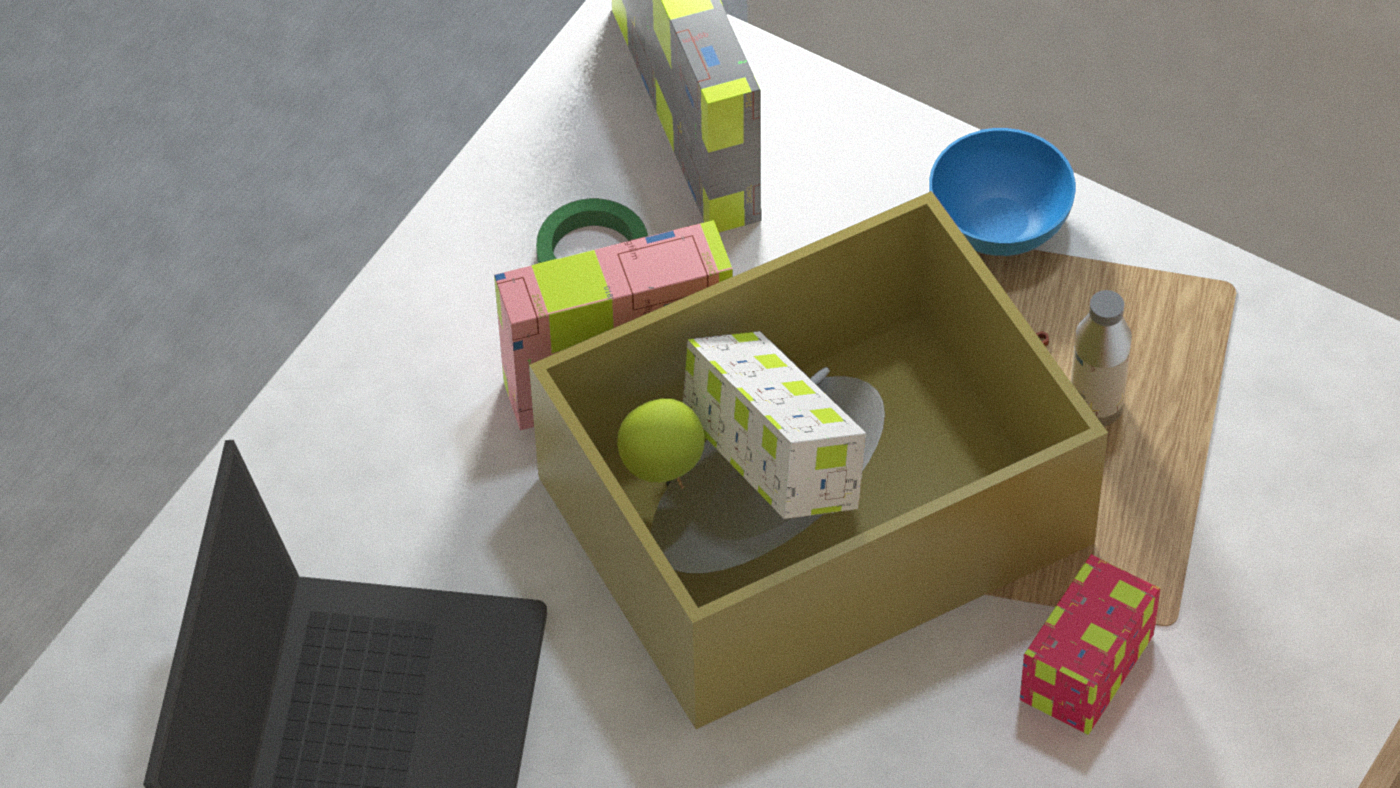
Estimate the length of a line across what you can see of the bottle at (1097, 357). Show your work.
Actual size ≈ 4.9 cm
Edges: (1073, 354), (1128, 361)
Size in pixels = √((1128 − 1073)² + (361 − 354)²) = 55 px
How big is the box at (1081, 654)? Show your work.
Actual size ≈ 13.9 cm
Edges: (1044, 712), (1133, 576)
Size in pixels = √((1133 − 1044)² + (712 − 576)²) = 163 px
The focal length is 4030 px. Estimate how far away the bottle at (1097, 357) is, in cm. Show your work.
Distance = focal length × actual size / size in pixels = 4030 × 4.9 / 55 = 359.0 cm
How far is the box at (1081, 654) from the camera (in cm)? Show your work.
Distance = focal length × actual size / size in pixels = 4030 × 13.9 / 163 = 343.7 cm
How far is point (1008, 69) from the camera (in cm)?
420.2
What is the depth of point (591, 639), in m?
3.517
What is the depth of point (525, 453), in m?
3.634
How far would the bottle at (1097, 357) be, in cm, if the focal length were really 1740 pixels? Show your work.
Distance = focal length × actual size / size in pixels = 1740 × 4.9 / 55 = 155.0 cm
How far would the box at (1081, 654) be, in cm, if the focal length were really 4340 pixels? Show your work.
Distance = focal length × actual size / size in pixels = 4340 × 13.9 / 163 = 370.1 cm
